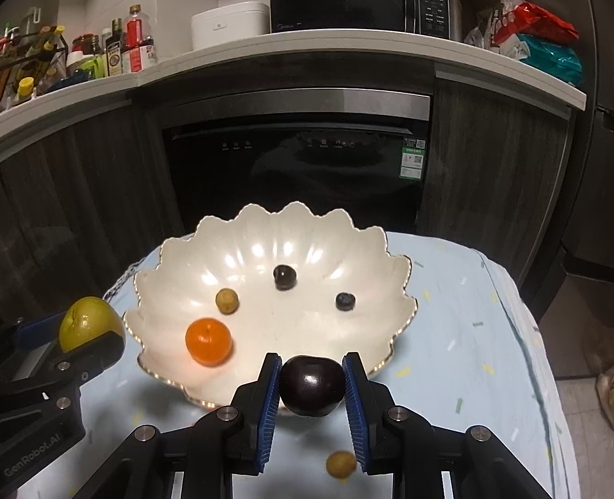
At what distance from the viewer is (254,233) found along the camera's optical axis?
0.366 metres

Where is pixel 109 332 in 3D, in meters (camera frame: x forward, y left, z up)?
(0.127, 0.115, -0.044)

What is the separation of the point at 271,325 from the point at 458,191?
0.458 meters

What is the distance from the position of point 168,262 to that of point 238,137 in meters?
0.351

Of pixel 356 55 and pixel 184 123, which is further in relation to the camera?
pixel 184 123

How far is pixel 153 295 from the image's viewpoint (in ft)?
0.863

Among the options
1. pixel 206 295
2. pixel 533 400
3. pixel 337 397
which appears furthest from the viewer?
pixel 206 295

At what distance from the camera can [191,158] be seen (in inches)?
23.26

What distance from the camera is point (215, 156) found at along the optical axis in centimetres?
57.8

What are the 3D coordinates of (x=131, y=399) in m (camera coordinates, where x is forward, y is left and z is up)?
(0.204, 0.176, -0.140)

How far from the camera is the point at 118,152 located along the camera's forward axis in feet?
1.595

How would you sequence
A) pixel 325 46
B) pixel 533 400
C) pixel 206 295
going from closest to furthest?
pixel 533 400, pixel 206 295, pixel 325 46

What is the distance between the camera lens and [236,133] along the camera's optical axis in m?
0.540

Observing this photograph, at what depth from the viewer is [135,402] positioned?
0.664ft

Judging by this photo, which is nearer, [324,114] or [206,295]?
[206,295]

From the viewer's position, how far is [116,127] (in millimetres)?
465

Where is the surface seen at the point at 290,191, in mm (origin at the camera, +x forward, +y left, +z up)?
(598, 36, 126)

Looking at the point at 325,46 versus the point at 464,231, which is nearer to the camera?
the point at 325,46

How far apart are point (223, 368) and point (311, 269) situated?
6.43 inches

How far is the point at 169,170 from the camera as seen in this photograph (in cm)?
61.9

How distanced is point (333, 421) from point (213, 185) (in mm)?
573

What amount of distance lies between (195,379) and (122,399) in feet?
0.312

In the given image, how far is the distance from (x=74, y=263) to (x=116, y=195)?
179 millimetres
